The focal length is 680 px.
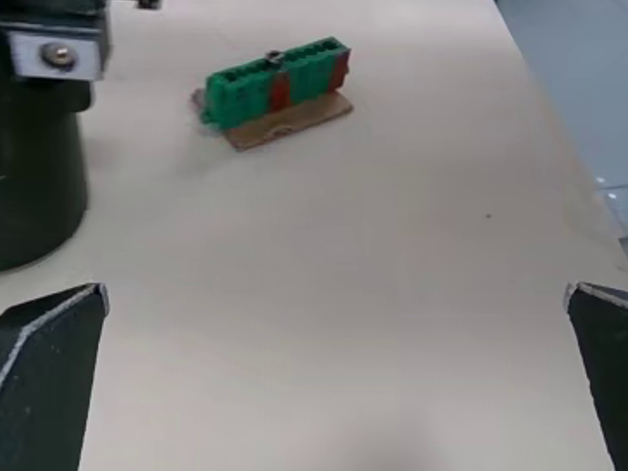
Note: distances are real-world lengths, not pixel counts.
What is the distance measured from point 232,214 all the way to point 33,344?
10.2 cm

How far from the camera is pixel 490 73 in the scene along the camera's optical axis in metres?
0.230

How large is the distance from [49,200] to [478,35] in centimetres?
16.5

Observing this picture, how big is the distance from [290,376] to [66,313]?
67 mm

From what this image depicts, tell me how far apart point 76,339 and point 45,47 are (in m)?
0.054

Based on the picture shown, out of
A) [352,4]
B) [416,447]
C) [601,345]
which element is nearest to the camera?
[601,345]

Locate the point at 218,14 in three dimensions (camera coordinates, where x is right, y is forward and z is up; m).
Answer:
(-0.033, 0.235, 0.075)

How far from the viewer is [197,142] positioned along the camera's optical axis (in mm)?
190

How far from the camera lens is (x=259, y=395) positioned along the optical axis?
13.9 centimetres

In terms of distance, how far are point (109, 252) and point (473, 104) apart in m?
0.122

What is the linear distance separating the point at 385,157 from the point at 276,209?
38 mm

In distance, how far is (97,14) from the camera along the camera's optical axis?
0.114 meters

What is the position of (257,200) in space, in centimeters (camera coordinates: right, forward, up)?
(-1.5, 17.8, 0.9)

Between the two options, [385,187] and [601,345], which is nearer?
[601,345]

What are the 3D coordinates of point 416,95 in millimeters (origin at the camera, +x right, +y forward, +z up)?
(32, 217, 44)

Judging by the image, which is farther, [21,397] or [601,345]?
[601,345]

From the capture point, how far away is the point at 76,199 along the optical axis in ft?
0.513

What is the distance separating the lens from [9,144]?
11.9cm

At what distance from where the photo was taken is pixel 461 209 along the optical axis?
0.604 ft

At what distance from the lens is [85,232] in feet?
0.533

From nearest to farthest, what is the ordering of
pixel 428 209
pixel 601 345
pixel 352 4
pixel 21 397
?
1. pixel 21 397
2. pixel 601 345
3. pixel 428 209
4. pixel 352 4

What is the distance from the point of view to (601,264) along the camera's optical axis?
0.577ft

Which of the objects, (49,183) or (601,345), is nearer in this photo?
(601,345)
